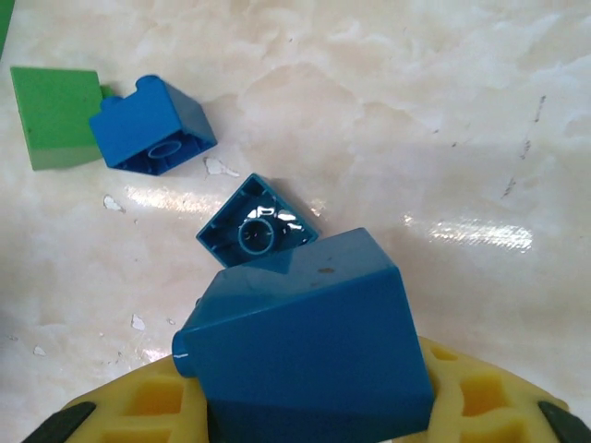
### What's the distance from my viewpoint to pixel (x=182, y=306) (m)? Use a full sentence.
The estimated depth of pixel (x=182, y=306) from the camera is 0.157 m.

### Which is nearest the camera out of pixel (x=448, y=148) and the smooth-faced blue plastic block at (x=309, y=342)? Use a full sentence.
Out of pixel (x=448, y=148) and the smooth-faced blue plastic block at (x=309, y=342), closest to the camera is the smooth-faced blue plastic block at (x=309, y=342).

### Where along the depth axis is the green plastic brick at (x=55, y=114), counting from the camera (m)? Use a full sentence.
The z-distance from the camera to the green plastic brick at (x=55, y=114) is 0.137 m.

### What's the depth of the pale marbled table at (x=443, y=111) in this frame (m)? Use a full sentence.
The distance from the camera to the pale marbled table at (x=443, y=111) is 0.135 m.

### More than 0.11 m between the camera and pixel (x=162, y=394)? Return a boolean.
False

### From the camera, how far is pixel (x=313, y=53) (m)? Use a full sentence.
In camera coordinates, pixel (x=313, y=53) has a depth of 0.143 m.

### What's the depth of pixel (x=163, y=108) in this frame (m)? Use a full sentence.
The distance from the camera to pixel (x=163, y=108) comes out to 0.122 m.

